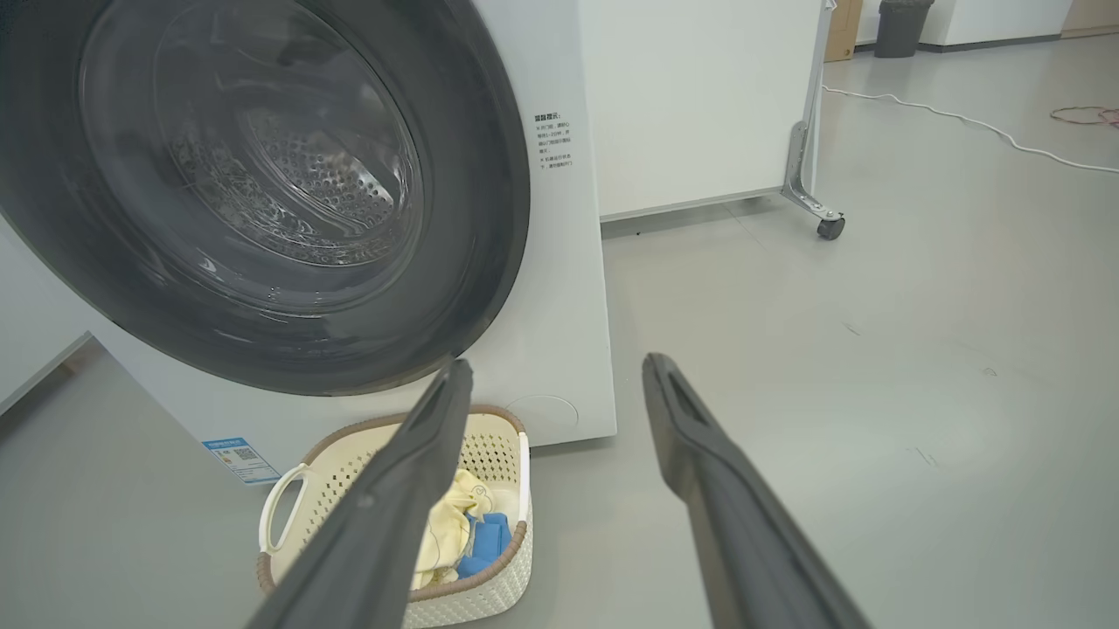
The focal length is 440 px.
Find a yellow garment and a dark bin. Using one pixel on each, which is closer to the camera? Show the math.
Yellow garment: at (468, 499), depth ≈ 51.7 cm
Dark bin: at (911, 23), depth ≈ 247.0 cm
Depths: 51.7 < 247.0
Closer to the camera: yellow garment
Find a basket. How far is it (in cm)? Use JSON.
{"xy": [460, 601], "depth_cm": 41.2}
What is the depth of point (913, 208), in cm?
107.8
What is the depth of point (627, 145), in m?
1.017
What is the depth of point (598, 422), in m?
0.617
